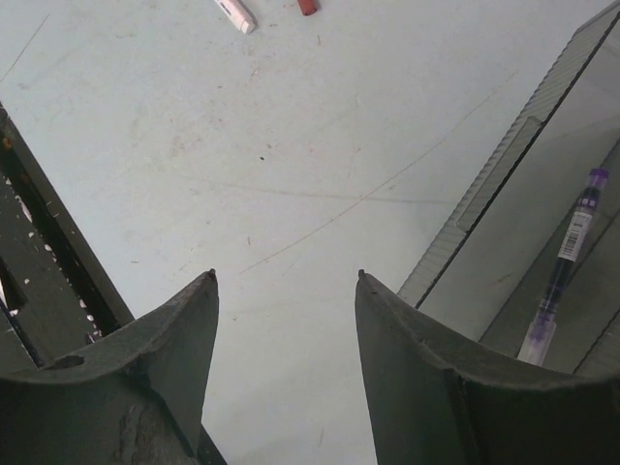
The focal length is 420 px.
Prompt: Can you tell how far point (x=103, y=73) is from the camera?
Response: From the viewpoint of this photo, point (x=103, y=73) is 325 mm away.

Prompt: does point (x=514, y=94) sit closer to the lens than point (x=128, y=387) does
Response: No

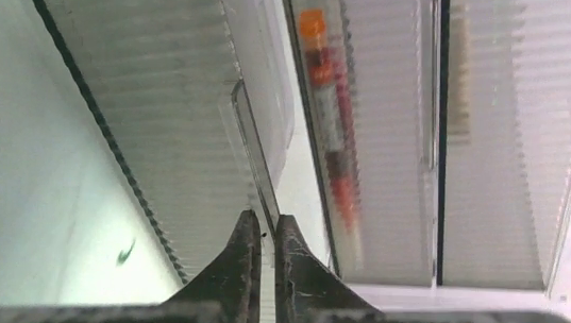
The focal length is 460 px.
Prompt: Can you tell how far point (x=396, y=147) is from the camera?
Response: From the viewpoint of this photo, point (x=396, y=147) is 183 mm away.

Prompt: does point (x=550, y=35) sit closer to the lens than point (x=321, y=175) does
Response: Yes

